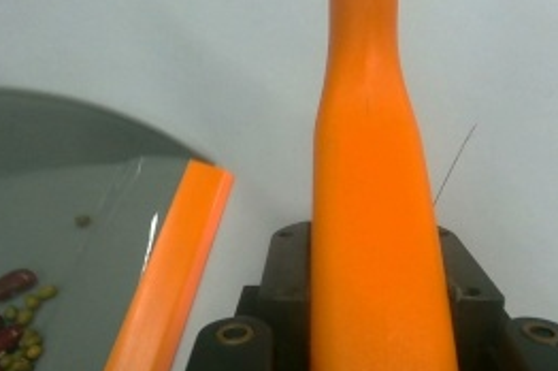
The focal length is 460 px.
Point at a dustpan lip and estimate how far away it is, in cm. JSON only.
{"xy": [167, 278], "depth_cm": 14.8}
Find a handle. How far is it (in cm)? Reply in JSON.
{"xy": [375, 288], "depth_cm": 7.7}
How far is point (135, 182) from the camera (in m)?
0.17
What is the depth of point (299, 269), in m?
0.09
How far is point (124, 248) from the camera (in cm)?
15.9
